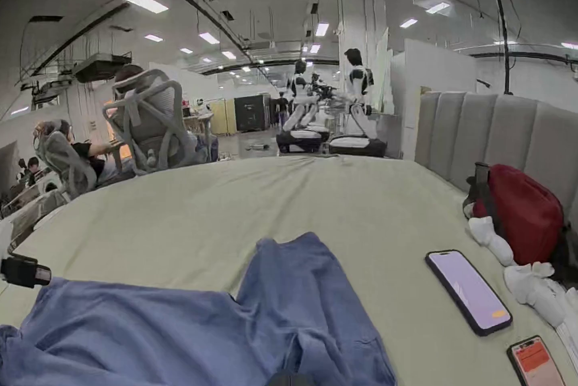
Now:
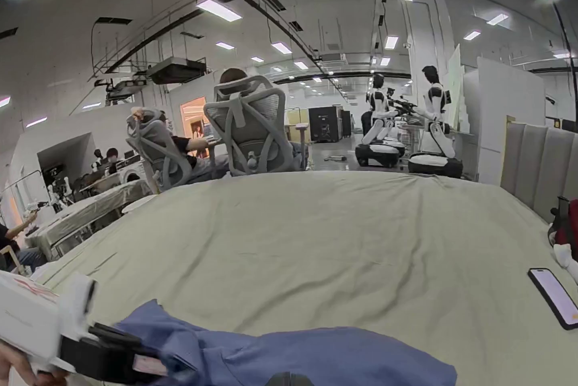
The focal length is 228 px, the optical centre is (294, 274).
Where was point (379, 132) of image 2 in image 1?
[302, 118]
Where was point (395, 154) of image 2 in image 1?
[318, 139]
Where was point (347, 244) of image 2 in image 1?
[186, 248]
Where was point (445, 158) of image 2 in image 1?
[367, 139]
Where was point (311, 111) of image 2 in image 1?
[237, 101]
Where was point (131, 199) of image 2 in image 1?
[45, 212]
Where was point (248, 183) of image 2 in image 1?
[138, 185]
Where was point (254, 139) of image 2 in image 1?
[154, 136]
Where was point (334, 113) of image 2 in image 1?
[260, 102]
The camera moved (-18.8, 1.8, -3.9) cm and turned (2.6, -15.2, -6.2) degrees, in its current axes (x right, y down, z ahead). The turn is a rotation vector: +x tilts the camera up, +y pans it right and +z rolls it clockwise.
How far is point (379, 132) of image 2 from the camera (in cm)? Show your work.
In image 1: (302, 118)
Lens distortion: too large to triangulate
Estimated depth ≈ 303.1 cm
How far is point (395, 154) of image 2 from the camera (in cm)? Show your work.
In image 1: (318, 139)
Lens distortion: too large to triangulate
Estimated depth ≈ 301.7 cm
